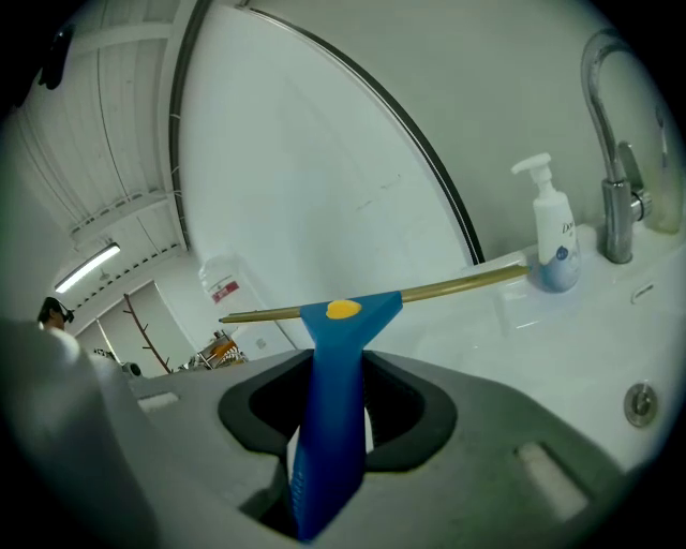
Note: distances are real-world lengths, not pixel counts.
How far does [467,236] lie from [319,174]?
1.243 ft

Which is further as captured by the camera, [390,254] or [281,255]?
[281,255]

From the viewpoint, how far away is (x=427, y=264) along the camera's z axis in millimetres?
286

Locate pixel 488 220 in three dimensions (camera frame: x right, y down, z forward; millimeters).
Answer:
(338, -123, 287)

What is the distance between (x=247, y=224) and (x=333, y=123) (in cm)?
55.7

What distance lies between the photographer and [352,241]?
14.30 inches

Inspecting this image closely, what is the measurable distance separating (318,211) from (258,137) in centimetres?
30.9

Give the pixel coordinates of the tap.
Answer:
[611,161]

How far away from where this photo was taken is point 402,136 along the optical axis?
0.677 feet

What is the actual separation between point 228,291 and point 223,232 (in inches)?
14.71

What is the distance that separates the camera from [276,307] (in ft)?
2.897

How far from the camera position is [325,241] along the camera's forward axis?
0.413 meters

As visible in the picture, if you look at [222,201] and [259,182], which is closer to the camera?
[259,182]

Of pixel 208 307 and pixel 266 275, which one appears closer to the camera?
pixel 266 275

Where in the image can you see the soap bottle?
(554, 241)

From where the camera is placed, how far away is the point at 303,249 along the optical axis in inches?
18.83

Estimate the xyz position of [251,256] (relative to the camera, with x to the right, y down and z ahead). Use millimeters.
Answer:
(-459, -85, 757)

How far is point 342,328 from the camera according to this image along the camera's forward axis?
10.0cm

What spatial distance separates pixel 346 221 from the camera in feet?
1.128
